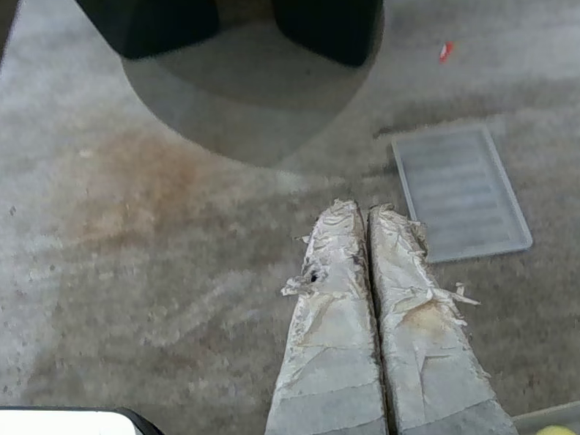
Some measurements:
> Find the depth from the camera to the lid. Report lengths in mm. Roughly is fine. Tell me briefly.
Depth: 824 millimetres.
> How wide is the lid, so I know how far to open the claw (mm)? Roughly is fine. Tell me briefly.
About 186 millimetres, judging by the image.
